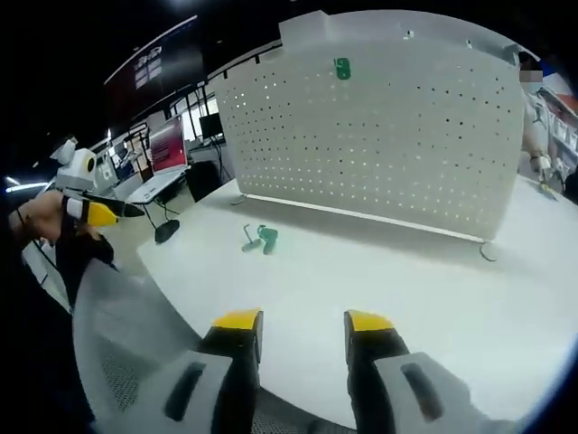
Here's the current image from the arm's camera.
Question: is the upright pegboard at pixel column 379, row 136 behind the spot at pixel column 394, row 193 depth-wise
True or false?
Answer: False.

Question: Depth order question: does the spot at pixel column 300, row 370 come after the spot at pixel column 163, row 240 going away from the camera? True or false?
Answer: False.

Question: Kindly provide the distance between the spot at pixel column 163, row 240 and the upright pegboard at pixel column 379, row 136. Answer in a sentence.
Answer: As the crow flies, the spot at pixel column 163, row 240 to the upright pegboard at pixel column 379, row 136 is 60.8 centimeters.

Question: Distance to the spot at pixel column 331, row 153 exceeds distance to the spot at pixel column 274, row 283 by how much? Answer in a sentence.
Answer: The depth gap between the spot at pixel column 274, row 283 and the farther spot at pixel column 331, row 153 is 6.5 centimeters.

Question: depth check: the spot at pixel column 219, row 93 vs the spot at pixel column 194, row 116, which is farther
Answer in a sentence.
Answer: As for the spot at pixel column 219, row 93 and the spot at pixel column 194, row 116, the farther away is the spot at pixel column 194, row 116.

